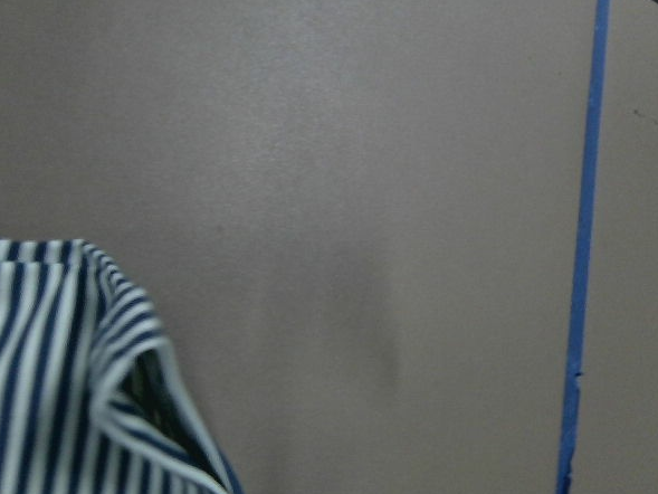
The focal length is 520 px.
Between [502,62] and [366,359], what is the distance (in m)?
0.159

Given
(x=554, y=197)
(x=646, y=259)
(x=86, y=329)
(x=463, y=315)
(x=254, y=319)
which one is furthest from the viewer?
(x=646, y=259)

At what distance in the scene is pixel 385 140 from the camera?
21.6 centimetres

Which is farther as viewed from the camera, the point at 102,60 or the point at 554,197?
the point at 554,197

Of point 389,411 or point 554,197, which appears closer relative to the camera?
point 389,411

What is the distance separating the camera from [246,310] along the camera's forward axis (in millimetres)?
184

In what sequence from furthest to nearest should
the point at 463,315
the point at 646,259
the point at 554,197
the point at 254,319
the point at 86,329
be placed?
1. the point at 646,259
2. the point at 554,197
3. the point at 463,315
4. the point at 254,319
5. the point at 86,329

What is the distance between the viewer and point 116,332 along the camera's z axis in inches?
6.30

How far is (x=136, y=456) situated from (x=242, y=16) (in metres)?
0.159

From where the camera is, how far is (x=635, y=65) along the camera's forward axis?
0.293 meters

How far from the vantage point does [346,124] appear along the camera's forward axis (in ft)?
0.688

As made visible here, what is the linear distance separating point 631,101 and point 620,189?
0.056 meters

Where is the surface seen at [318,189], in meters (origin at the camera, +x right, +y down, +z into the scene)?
(-0.004, -0.022, 0.201)

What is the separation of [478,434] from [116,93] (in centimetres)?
19.2

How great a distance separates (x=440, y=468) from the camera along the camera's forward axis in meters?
0.208

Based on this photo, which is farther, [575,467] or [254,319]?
[575,467]

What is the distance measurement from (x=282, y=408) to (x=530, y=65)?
20.4 cm

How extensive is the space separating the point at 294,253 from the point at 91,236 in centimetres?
6.9

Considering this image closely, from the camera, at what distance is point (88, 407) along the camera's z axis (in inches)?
6.54

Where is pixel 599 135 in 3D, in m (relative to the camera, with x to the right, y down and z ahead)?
(0.145, -0.060, 0.272)

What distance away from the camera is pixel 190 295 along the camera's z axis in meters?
0.176

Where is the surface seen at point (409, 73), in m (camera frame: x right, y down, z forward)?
(0.036, -0.077, 0.226)

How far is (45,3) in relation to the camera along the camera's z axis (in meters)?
0.169
